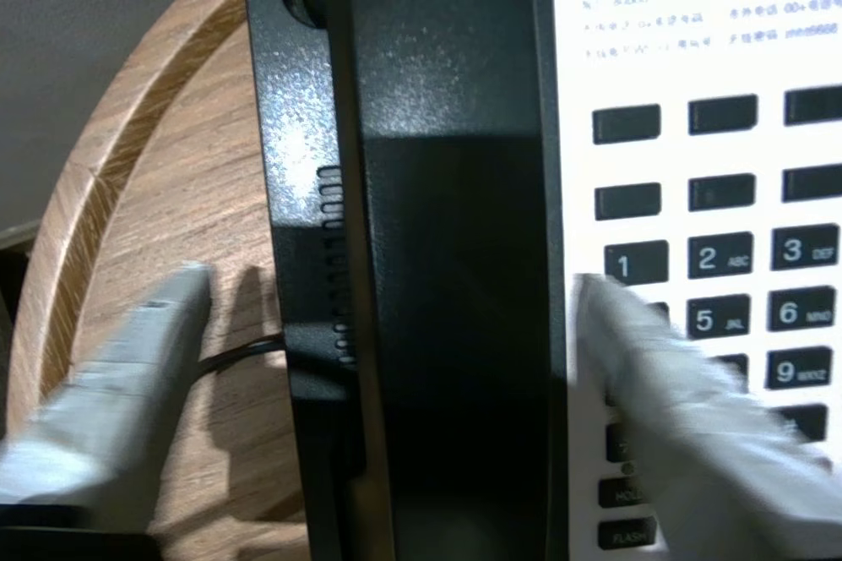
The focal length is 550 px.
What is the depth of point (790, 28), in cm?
12.6
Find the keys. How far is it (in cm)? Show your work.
Position in the image: (725, 253)
Opposite edges: (688, 258), (751, 252)
Span in pixels = √((751 − 688)² + (258 − 252)²) = 63 px
Real span ≈ 1.5 cm
Depth = focal length × real span / span in pixels = 550 × 1.5 / 63 = 13.1 cm
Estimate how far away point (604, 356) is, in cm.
11.3
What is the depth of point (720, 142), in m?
0.13
